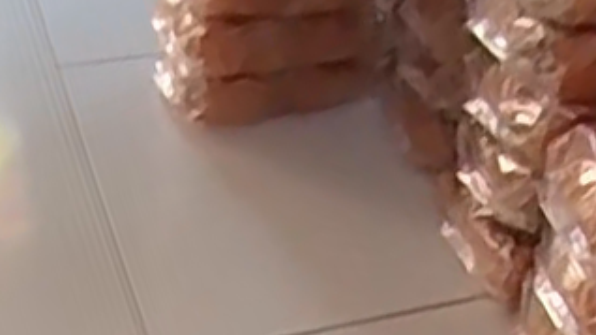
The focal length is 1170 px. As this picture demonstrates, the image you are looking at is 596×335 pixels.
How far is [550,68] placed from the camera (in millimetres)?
754

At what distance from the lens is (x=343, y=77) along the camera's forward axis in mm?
1048

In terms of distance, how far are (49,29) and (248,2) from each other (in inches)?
34.65

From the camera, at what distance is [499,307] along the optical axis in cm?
85.7

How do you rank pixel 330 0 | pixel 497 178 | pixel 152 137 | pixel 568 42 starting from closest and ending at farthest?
1. pixel 568 42
2. pixel 497 178
3. pixel 330 0
4. pixel 152 137

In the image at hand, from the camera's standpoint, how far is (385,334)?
2.680 feet

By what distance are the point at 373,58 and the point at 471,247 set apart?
0.23 meters

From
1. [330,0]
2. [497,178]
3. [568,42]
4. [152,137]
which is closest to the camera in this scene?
[568,42]

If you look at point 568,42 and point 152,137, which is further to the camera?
point 152,137

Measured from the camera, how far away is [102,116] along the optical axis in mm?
1193

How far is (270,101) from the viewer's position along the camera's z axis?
1.04 meters

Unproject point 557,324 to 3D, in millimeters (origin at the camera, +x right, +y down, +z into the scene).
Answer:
(165, 100, 757)

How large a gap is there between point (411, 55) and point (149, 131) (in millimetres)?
294

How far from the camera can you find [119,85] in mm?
1156

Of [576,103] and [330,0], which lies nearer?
[576,103]

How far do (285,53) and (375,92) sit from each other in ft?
0.35

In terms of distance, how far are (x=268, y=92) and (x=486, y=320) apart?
312 mm

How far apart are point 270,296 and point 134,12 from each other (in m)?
0.73

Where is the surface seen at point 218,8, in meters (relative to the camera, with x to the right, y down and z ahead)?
(-0.066, -0.131, 0.958)

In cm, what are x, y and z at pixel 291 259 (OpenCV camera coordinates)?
(-0.7, 8.9, 114.7)

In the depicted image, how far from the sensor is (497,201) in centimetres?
85.0

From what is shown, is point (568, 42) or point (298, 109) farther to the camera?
point (298, 109)

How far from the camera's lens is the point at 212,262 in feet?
4.01
